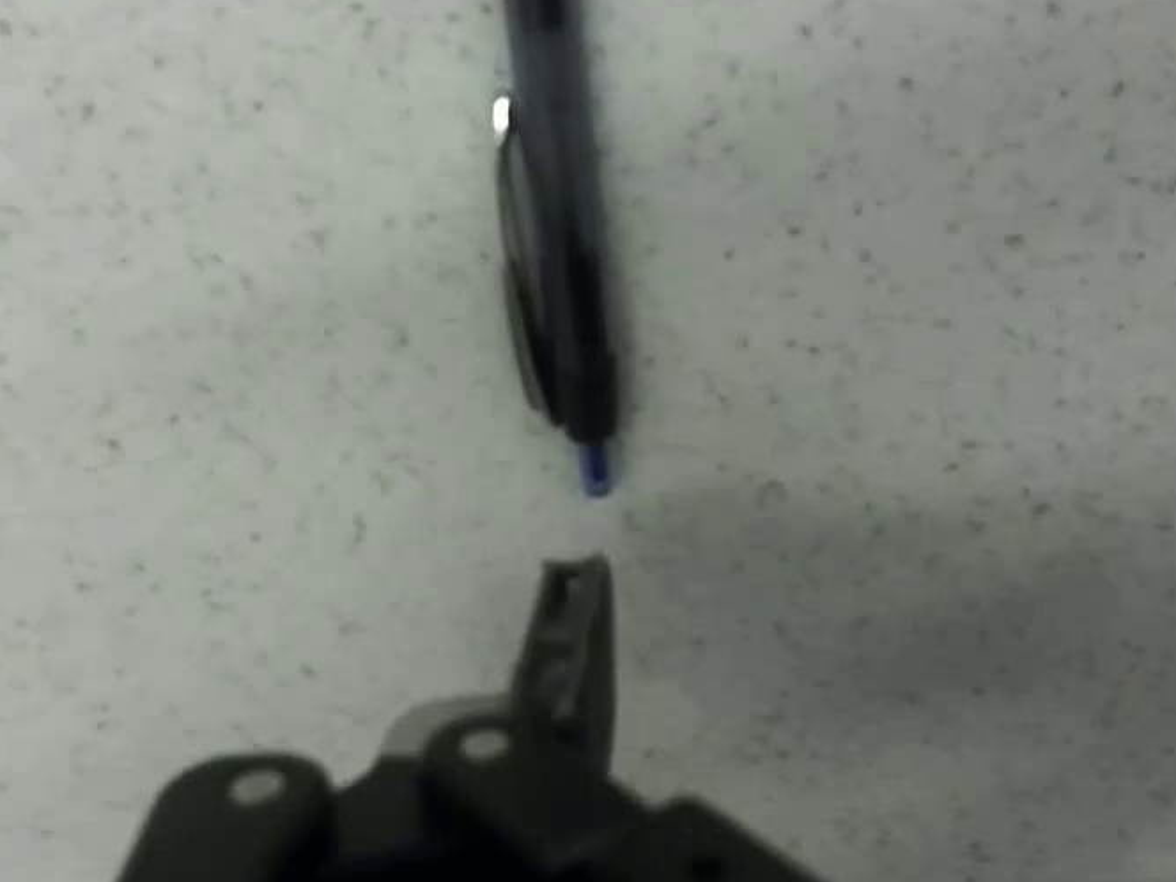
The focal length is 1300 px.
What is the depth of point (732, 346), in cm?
19.5
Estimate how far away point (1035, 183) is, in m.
0.18
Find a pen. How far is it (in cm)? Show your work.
Pixel: (557, 146)
Opposite edges: (498, 155), (595, 147)
Size in the image = sqrt((595 - 498)**2 + (155 - 147)**2) = 97 px
Real size ~ 1.4 cm
Distance = focal length * real size / size in the image = 1300 * 1.4 / 97 = 18.8 cm
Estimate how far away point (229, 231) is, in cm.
18.6
